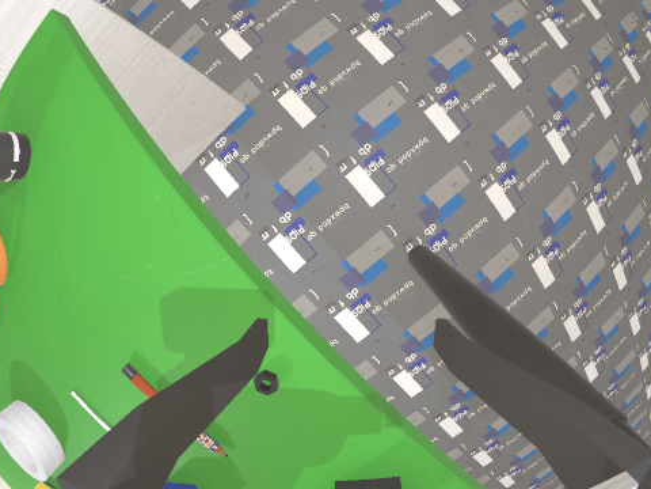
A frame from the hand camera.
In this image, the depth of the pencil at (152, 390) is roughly 0.231 metres.
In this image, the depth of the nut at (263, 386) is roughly 0.225 metres.
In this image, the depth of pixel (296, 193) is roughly 1.122 metres.
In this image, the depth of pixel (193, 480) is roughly 0.259 metres.
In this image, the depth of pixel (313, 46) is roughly 1.022 metres.
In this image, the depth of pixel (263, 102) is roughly 1.069 metres.
